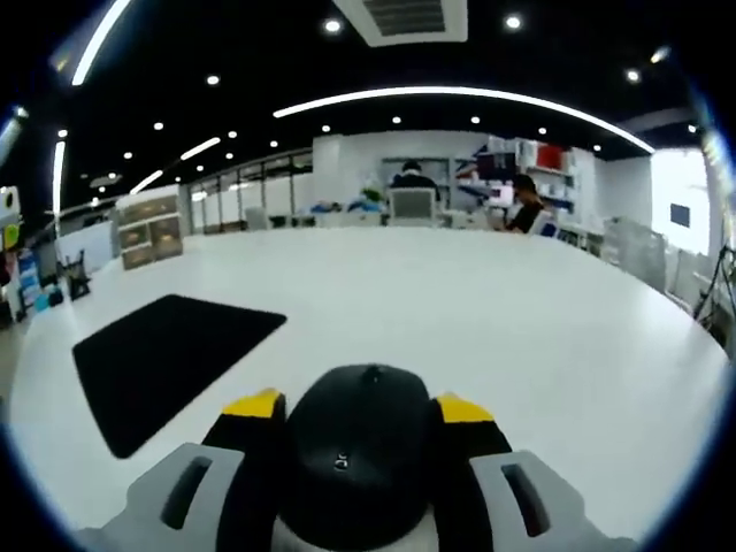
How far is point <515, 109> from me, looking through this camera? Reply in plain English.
It's about 288 cm away.

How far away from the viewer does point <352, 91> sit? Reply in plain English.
Depth: 300 cm.

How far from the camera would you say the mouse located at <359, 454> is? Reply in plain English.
The mouse located at <359, 454> sits about 7 cm away.

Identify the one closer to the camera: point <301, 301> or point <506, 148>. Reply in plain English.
That would be point <301, 301>.

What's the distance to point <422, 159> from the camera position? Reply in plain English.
437 cm from the camera.

